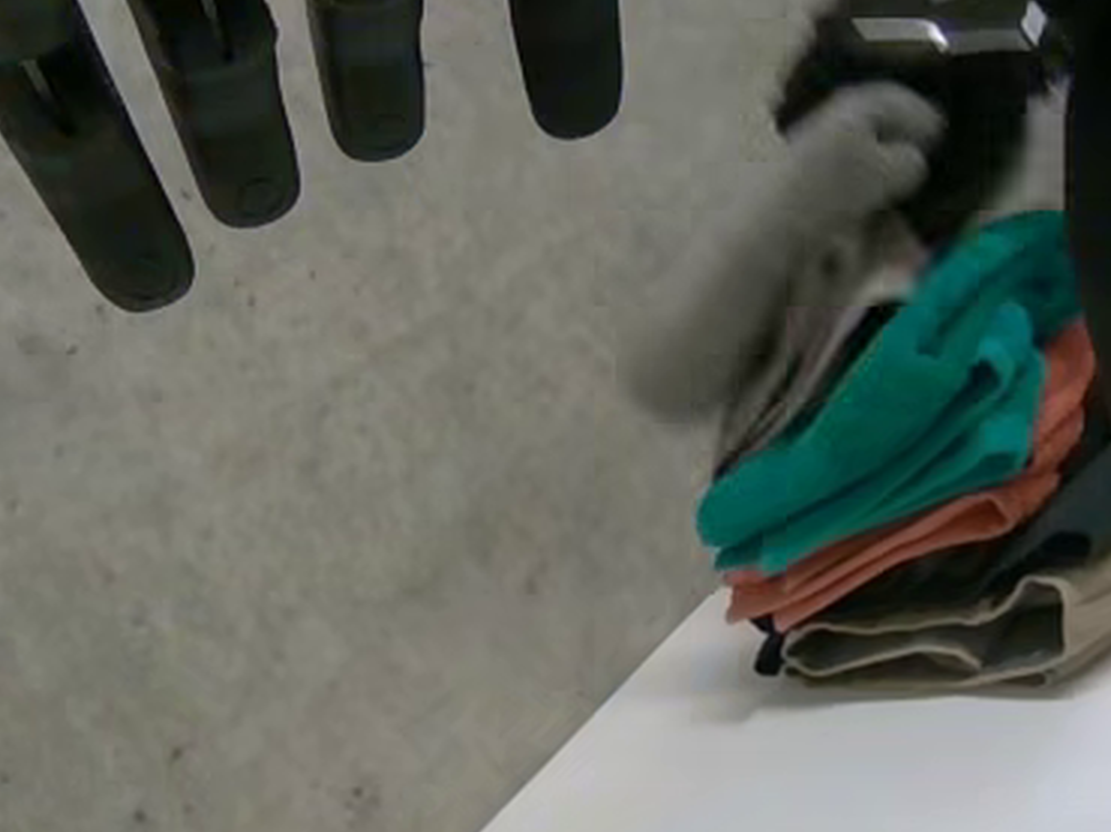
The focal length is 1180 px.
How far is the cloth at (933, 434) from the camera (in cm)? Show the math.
Real size ≈ 7.8 cm
Opposite edges: (860, 360), (983, 484)
Size in pixels = √((983 - 860)² + (484 - 360)²) = 175 px
Depth = focal length · real size / size in pixels = 1180 · 7.8 / 175 = 52.6 cm
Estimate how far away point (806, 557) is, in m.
0.617
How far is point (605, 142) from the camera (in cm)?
98.4
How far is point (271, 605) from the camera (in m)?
0.721
